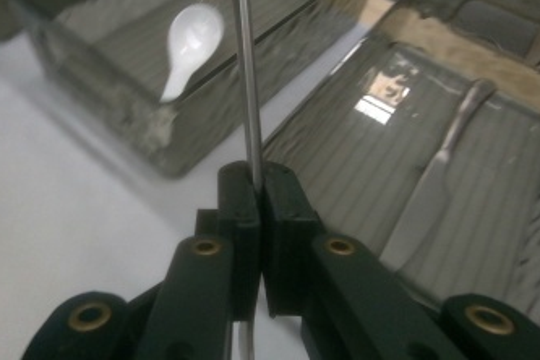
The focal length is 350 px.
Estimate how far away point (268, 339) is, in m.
0.19
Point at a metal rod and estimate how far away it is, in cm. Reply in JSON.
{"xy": [257, 153], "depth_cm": 9.1}
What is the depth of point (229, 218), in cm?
7.5
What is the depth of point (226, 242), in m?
0.07
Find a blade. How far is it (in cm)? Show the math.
Pixel: (428, 201)
Edges: (406, 204), (437, 221)
Size in pixels = sqrt((437 - 406)^2 + (221 - 204)^2) = 35 px
Physical size ≈ 2.2 cm
Depth = focal length * physical size / size in pixels = 350 * 2.2 / 35 = 22.0 cm
